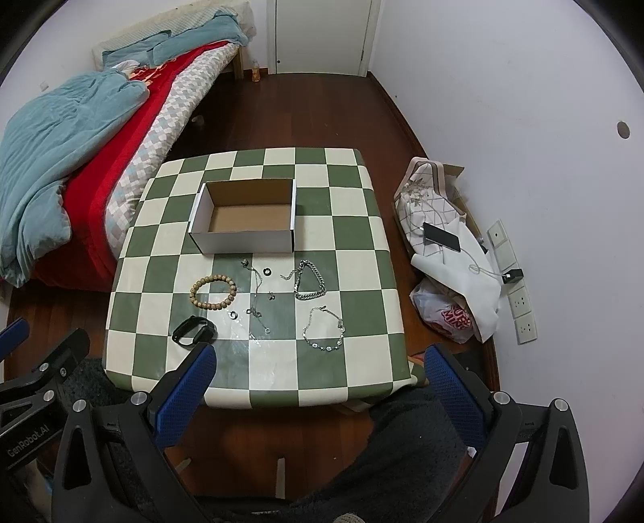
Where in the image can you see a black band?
[194, 330]

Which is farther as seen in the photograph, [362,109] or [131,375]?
[362,109]

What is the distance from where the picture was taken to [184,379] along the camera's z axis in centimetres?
7.5

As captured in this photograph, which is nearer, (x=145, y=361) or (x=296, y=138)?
(x=145, y=361)

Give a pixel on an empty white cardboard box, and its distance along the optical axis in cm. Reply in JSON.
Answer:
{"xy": [246, 219], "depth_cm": 45.5}

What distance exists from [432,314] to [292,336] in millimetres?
568

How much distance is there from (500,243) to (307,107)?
1.436 meters

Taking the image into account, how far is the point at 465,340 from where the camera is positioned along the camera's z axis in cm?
78.0

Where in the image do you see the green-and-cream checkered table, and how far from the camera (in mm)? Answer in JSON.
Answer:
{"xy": [362, 282], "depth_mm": 420}

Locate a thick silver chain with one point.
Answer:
(309, 281)

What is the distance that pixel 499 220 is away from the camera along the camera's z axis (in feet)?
2.291

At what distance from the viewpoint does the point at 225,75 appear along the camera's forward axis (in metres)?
1.593

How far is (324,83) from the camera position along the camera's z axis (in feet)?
5.364

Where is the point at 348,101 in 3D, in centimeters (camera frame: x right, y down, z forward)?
(20.7, -126.3, 149.9)

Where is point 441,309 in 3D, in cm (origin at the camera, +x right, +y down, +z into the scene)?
(38.9, 11.7, 72.6)

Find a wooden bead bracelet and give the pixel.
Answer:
(212, 292)

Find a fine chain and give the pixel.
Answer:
(258, 314)

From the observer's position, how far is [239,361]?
348mm

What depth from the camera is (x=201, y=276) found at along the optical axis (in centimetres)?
40.1

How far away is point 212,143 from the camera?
1189 millimetres

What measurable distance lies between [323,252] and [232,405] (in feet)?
0.981

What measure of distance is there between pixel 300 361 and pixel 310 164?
42.4 centimetres
